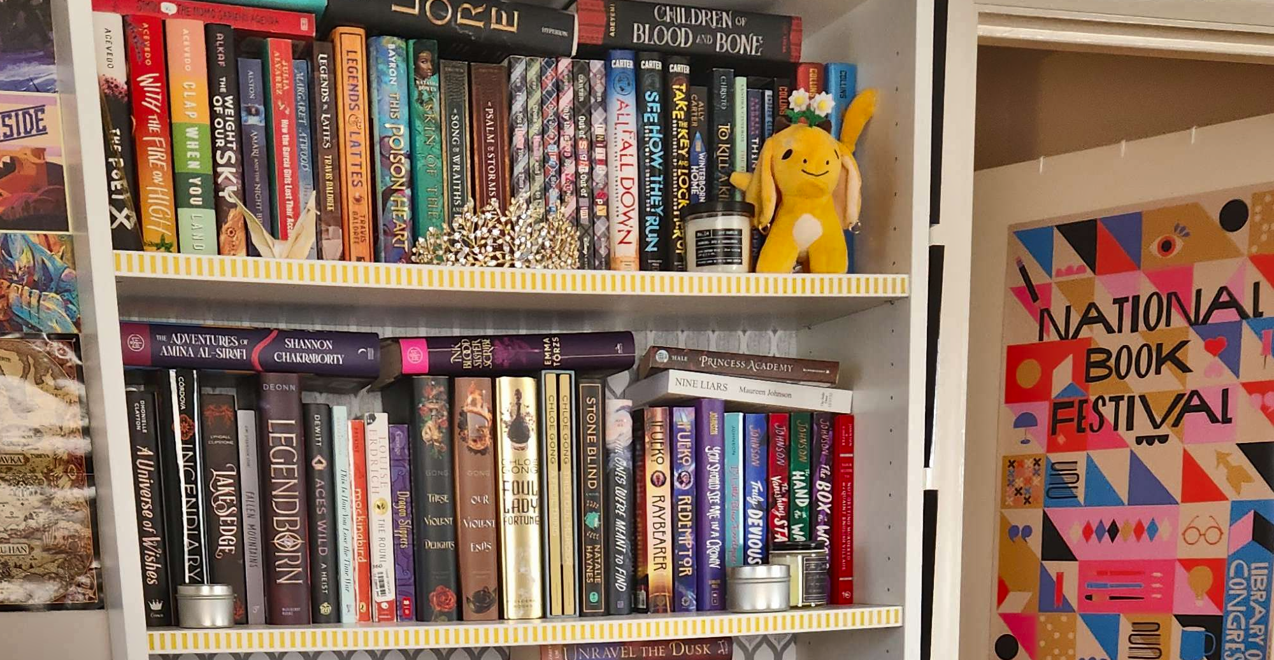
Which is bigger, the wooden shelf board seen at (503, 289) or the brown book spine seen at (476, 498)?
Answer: the wooden shelf board
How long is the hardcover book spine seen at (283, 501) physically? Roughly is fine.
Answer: 0.2 m
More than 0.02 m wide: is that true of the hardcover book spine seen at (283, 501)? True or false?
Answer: true
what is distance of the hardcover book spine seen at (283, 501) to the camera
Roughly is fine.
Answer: 1.5 m
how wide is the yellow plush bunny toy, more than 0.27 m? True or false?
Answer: false
